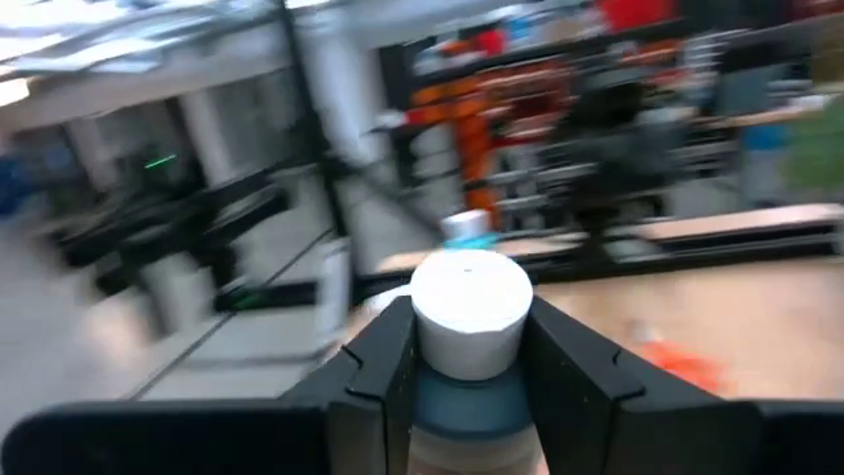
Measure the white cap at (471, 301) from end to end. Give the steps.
True size ~ 3.1 cm
Endpoints: (471, 250), (471, 379)
Size in pixels = 379 - 250 = 129 px
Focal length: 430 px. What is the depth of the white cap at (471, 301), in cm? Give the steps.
Distance = focal length * true size / size in pixels = 430 * 3.1 / 129 = 10.3 cm
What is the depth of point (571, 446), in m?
0.072
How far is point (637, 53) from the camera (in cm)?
190.7
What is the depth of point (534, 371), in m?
0.088
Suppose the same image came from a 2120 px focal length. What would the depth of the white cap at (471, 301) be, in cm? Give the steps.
Distance = focal length * true size / size in pixels = 2120 * 3.1 / 129 = 50.9 cm
